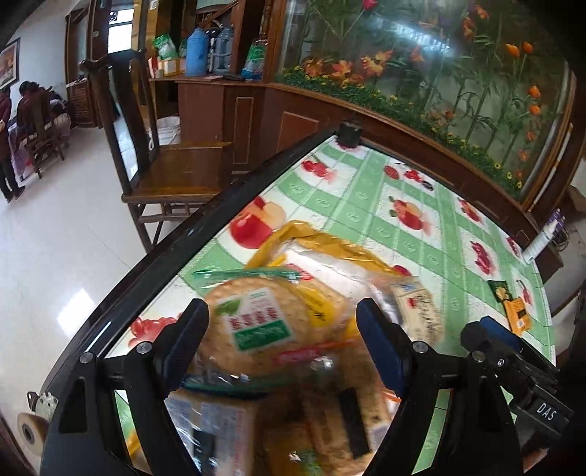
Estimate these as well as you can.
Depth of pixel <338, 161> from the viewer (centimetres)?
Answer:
Roughly 44.0 centimetres.
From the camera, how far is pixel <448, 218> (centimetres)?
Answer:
About 38.4 centimetres from the camera.
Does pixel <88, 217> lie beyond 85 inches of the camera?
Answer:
no
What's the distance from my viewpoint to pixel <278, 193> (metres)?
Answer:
About 0.320 metres.
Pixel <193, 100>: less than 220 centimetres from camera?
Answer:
yes
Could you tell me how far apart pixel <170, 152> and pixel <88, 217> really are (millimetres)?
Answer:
Looks like 901 millimetres.
